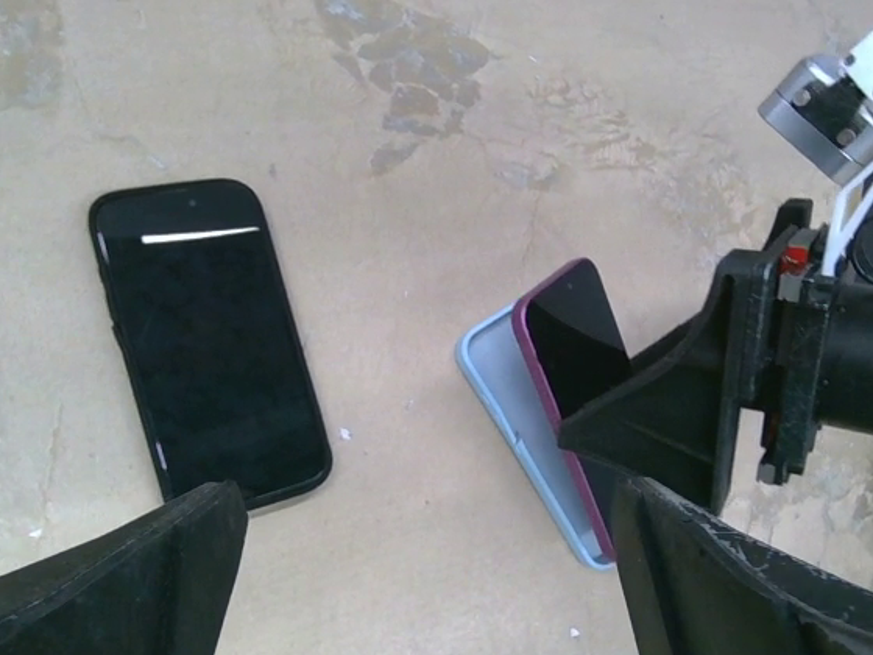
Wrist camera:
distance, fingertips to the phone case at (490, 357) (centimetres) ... 22.1
